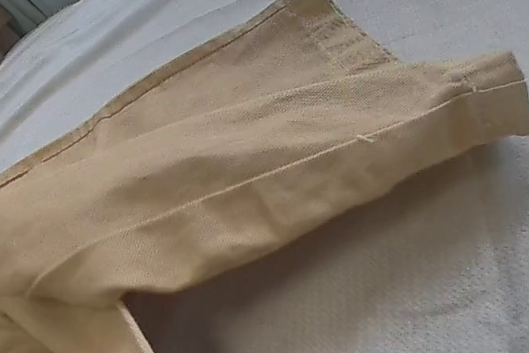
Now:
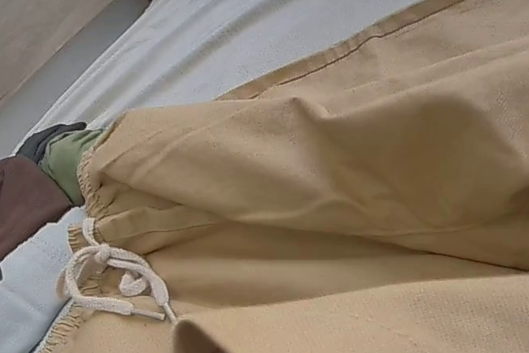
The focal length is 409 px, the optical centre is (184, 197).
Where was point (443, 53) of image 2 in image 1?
[135, 132]
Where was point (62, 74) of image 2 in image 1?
out of view
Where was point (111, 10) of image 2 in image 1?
out of view
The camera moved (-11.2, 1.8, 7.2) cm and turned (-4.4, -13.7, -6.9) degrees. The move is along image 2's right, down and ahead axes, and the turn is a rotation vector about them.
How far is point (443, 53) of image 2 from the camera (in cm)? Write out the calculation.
Same point in image 1: (135, 132)
Lens distortion: too large to triangulate
Depth ≈ 20.8 cm
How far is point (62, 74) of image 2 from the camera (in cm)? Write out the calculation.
Same point in image 1: out of view, so can't triangulate
Depth ≈ 97.5 cm
